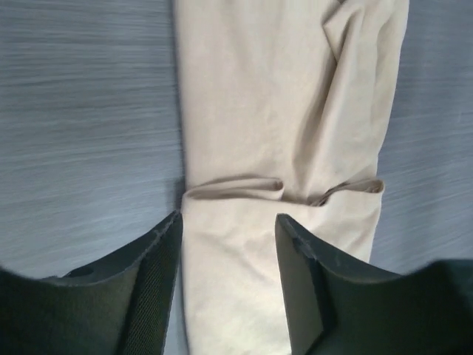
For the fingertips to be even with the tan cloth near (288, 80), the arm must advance 15 centimeters.
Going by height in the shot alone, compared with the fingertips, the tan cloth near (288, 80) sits higher.
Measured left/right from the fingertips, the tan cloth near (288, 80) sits 5 centimeters to the right.
